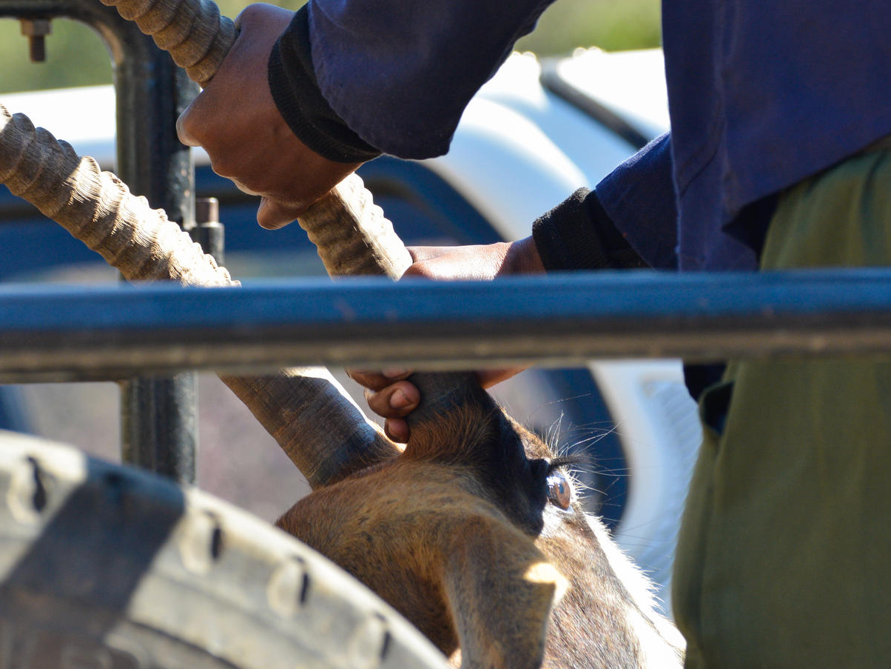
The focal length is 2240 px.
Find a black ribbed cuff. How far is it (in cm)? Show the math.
Location: (310, 98)
Edges: (279, 38), (345, 161)
Span in the image = √((345 − 279)² + (161 − 38)²) = 140 px
Actual span ≈ 7.9 cm
Distance from the camera = focal length × actual span ÷ span in the image = 2240 × 7.9 ÷ 140 = 126.4 cm
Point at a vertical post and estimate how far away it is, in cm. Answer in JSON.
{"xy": [158, 167], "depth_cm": 148.1}
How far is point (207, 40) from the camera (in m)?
1.342
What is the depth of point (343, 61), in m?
1.218
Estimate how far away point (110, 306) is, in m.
0.846
